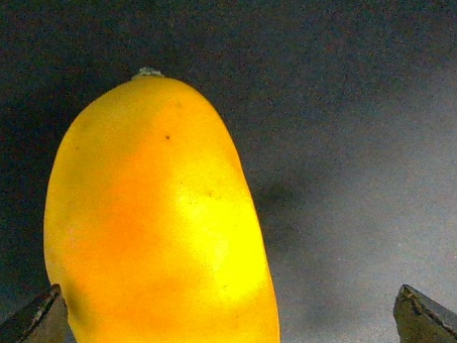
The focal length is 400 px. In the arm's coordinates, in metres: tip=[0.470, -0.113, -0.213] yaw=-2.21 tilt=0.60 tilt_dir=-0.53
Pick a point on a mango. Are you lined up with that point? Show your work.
Mango: at (163, 259)
Spot straight below the gripper: (220, 294)
Error right in the image ~ -0.013 m
Error up in the image ~ 0.009 m
Image right, in the arm's axes = (cos(yaw), sin(yaw)) = (cos(-2.21), sin(-2.21)) = (-0.597, -0.803)
Image up, in the arm's axes = (-sin(yaw), cos(yaw)) = (0.803, -0.597)
Move = error right * image right + error up * image up = -0.013 * (-0.597, -0.803) + 0.009 * (0.803, -0.597) = (0.015, 0.005) m
Target = tip + move = (0.470, -0.113) + (0.015, 0.005) = (0.485, -0.108) m
Distance to move = sqrt(0.015**2 + 0.005**2) = 0.016 m
Lined up (within 0.02 m)? 0.016 < 0.02, so yes
